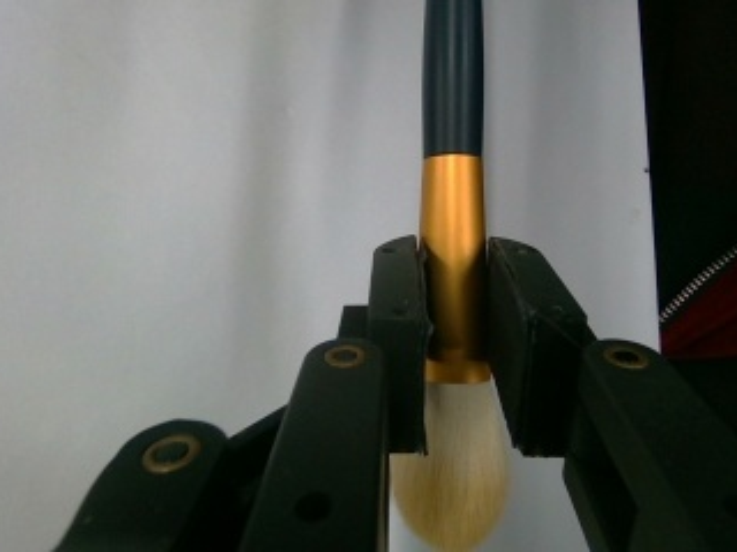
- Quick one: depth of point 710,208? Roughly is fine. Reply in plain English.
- Its depth is about 20cm.
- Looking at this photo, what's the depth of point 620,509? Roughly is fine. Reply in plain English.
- Point 620,509 sits about 6cm away.
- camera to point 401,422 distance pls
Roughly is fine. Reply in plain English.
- The camera is 8cm from point 401,422.
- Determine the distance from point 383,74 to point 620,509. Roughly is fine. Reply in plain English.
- About 18cm apart.
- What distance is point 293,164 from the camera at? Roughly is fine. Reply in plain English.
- I'd estimate 20cm.
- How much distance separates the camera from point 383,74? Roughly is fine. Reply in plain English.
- Roughly 20cm from the viewpoint.
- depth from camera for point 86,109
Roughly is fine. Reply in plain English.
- The camera is 20cm from point 86,109.
